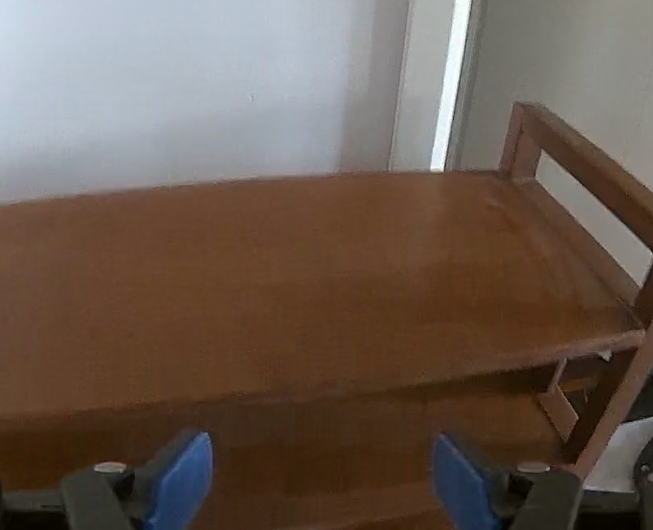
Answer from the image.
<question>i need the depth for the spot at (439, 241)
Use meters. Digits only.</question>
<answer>0.534</answer>
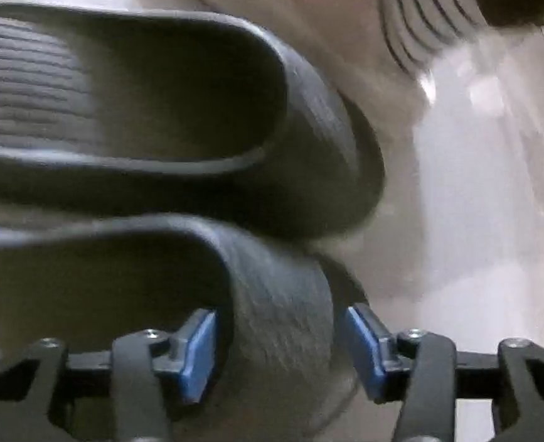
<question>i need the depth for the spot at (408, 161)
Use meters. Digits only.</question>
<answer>0.359</answer>
